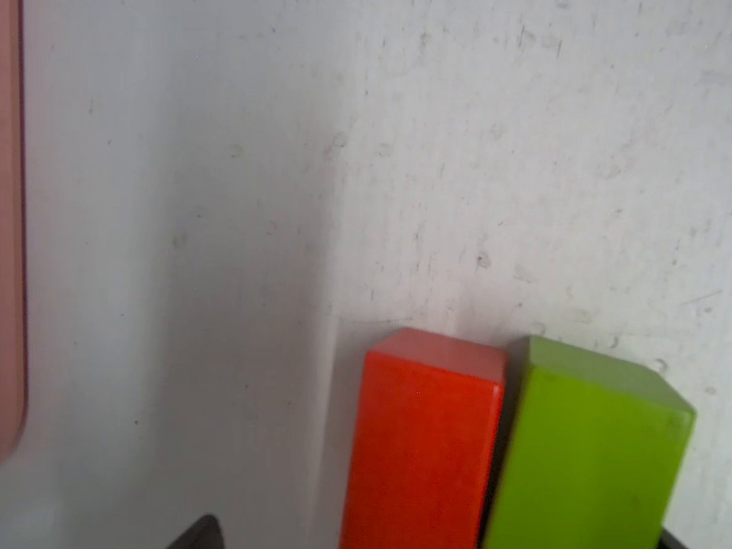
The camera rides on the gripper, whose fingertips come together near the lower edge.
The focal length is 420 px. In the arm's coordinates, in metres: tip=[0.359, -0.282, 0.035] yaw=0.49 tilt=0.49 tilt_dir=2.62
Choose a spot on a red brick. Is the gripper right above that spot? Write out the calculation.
Red brick: pixel (419, 492)
Where the gripper would land: (422, 530)
Offset right in the image: about 0.001 m
Offset up in the image: about 0.012 m
Image right, in the arm's axes = (cos(yaw), sin(yaw)) = (cos(0.49), sin(0.49)) = (0.882, 0.471)
Image up, in the arm's axes = (-sin(yaw), cos(yaw)) = (-0.471, 0.882)
Move = offset right * image right + offset up * image up = 0.001 * (0.882, 0.471) + 0.012 * (-0.471, 0.882) = (-0.005, 0.011) m
New position = tip + move = (0.359, -0.282) + (-0.005, 0.011) = (0.354, -0.271) m
Length of the move = sqrt((-0.005)^2 + 0.011^2) = 0.012 m
Lined up (within 0.02 m)? 0.012 < 0.02, so yes
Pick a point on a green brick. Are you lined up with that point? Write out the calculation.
Green brick: pixel (576, 510)
Where the gripper would land: (422, 530)
Offset right in the image: about 0.032 m
Offset up in the image: about 0.013 m
Image right, in the arm's axes = (cos(yaw), sin(yaw)) = (cos(0.49), sin(0.49)) = (0.882, 0.471)
Image up, in the arm's axes = (-sin(yaw), cos(yaw)) = (-0.471, 0.882)
Move = offset right * image right + offset up * image up = 0.032 * (0.882, 0.471) + 0.013 * (-0.471, 0.882) = (0.022, 0.027) m
New position = tip + move = (0.359, -0.282) + (0.022, 0.027) = (0.381, -0.255) m
Length of the move = sqrt(0.022^2 + 0.027^2) = 0.035 m
Lined up (within 0.02 m)? 0.035 >= 0.02, so no
